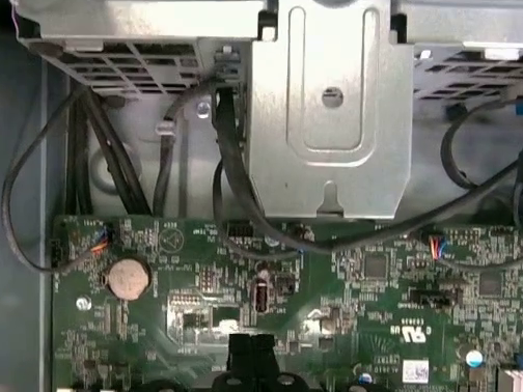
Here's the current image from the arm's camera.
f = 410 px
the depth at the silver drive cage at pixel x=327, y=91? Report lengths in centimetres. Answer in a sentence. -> The range from the camera to the silver drive cage at pixel x=327, y=91 is 12.3cm.
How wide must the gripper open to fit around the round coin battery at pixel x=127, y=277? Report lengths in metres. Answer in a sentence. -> To grasp the round coin battery at pixel x=127, y=277, the gripper must open about 0.021m.
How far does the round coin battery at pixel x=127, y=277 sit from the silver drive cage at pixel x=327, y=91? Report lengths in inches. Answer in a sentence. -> The straight-line distance between the silver drive cage at pixel x=327, y=91 and the round coin battery at pixel x=127, y=277 is 5.2in.
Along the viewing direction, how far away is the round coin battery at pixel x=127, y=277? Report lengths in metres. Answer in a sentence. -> The depth of the round coin battery at pixel x=127, y=277 is 0.201m.
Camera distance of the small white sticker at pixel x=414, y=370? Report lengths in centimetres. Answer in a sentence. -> In this image, the depth of the small white sticker at pixel x=414, y=370 is roughly 20.6cm.
